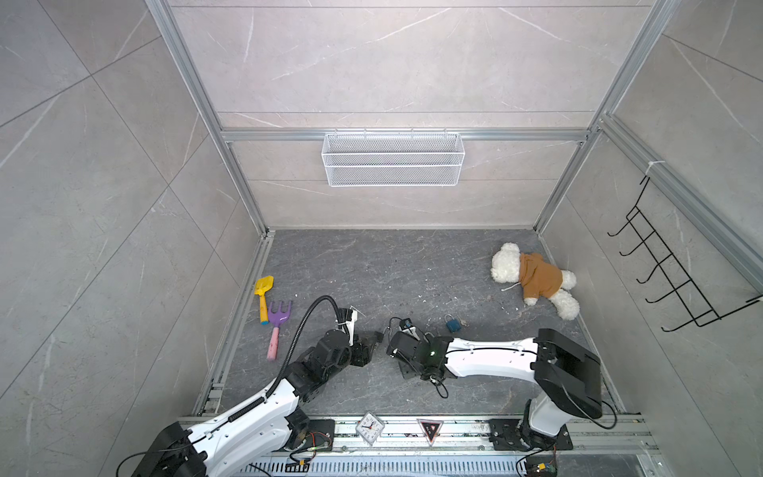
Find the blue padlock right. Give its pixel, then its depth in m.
(454, 325), 0.944 m
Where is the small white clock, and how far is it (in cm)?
(370, 428), 74.6 cm
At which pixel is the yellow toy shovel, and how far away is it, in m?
(264, 284), 1.033 m
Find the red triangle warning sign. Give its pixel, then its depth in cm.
(430, 428), 75.3 cm
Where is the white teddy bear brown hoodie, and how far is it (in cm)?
(537, 278), 97.8 cm
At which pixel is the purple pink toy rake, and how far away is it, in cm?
(281, 317), 95.7 cm
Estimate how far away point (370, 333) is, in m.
0.927
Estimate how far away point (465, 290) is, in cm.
104.1
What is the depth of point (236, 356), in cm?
89.2
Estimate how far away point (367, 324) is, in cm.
95.2
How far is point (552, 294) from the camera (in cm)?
97.8
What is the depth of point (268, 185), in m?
1.099
